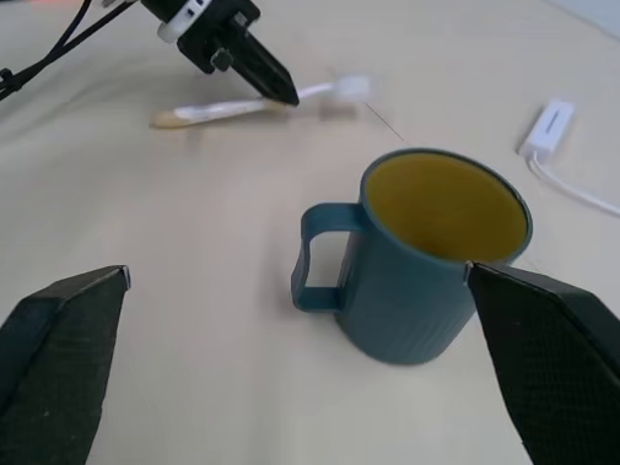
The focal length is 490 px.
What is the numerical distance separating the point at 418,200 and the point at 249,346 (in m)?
0.12

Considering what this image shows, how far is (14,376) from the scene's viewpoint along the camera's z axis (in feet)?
0.19

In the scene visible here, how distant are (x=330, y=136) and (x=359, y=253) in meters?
0.20

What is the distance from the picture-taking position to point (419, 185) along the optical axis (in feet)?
0.81

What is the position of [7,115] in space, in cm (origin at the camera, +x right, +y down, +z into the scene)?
(-24.1, -9.3, 37.0)

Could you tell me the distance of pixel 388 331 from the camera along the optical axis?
23.9cm

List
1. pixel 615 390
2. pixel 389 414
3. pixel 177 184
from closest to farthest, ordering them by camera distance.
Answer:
pixel 615 390, pixel 389 414, pixel 177 184

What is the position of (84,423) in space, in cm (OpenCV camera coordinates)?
(-3.6, 3.1, 7.5)

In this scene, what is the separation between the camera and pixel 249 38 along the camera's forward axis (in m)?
0.35

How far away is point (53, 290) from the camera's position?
8.2cm

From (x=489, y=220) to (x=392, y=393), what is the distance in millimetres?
101

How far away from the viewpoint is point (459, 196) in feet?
0.80

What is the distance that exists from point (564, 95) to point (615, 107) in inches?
1.89

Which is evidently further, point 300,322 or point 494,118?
point 494,118

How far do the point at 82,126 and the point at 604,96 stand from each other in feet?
1.62

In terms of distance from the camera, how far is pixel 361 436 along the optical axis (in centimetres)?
23.7

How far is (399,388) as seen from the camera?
10.04 inches

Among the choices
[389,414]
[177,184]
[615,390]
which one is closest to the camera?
[615,390]

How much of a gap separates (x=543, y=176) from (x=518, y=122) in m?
0.07

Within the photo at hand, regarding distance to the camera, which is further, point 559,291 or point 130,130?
point 130,130

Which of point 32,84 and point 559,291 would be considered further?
point 32,84

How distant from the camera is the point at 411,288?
0.684ft

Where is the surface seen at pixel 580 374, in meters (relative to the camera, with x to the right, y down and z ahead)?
(0.038, 0.020, 0.069)
